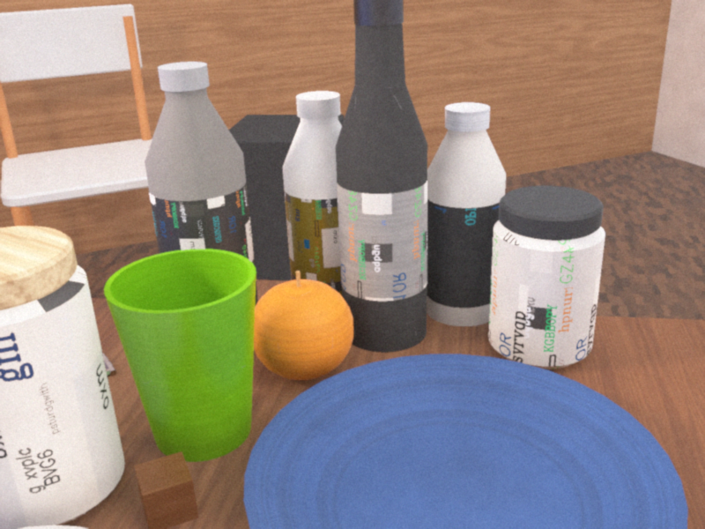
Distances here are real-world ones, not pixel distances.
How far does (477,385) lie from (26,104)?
2.322 m

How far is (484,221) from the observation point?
0.500 m

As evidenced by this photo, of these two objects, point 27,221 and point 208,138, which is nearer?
point 208,138

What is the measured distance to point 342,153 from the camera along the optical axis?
45.9 centimetres

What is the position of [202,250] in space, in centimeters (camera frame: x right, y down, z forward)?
(-8.7, -0.8, 42.2)

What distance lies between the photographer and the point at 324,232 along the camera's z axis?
1.688 feet

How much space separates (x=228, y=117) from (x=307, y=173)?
7.365 ft

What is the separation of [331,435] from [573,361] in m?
0.171

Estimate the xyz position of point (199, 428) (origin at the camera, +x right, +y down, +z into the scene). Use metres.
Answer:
(-0.082, 0.089, 0.393)

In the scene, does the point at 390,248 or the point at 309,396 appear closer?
the point at 309,396

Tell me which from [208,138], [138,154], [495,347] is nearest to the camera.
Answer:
[208,138]

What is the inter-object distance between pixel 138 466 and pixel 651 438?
10.21 inches

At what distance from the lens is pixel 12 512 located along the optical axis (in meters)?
0.349

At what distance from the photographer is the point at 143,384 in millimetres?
386

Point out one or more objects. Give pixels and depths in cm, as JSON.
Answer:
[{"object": "cup", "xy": [189, 346], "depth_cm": 36.5}, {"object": "jar", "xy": [545, 275], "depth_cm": 44.3}, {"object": "bottle", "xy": [463, 218], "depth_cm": 49.8}]

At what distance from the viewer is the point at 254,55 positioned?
260.8cm

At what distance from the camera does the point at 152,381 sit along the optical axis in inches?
14.90

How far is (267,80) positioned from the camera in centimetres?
266.0
